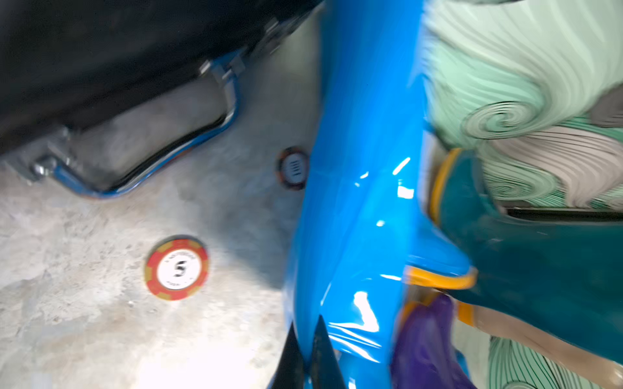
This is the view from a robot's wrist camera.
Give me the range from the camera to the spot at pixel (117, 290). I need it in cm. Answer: 13.6
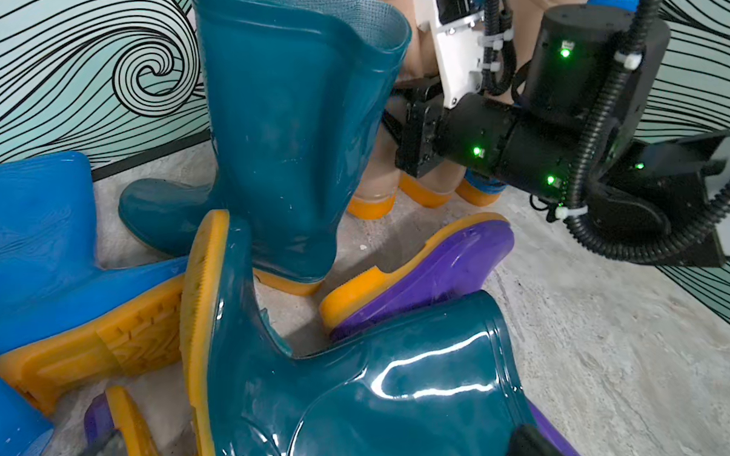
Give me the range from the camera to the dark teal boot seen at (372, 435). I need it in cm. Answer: 30.9
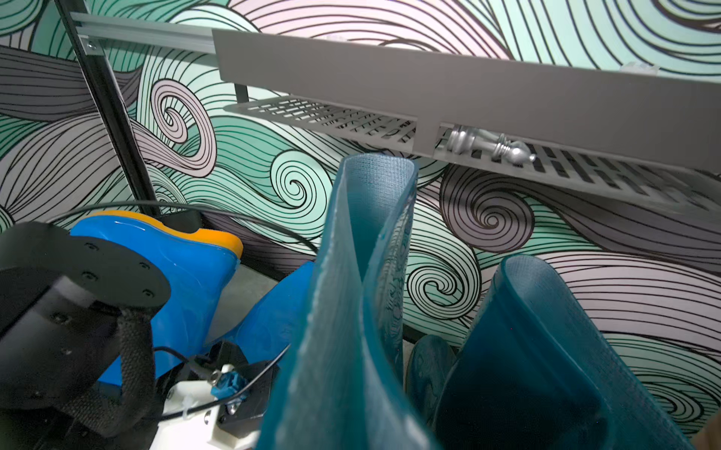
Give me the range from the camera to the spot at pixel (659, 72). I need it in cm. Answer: 22.6
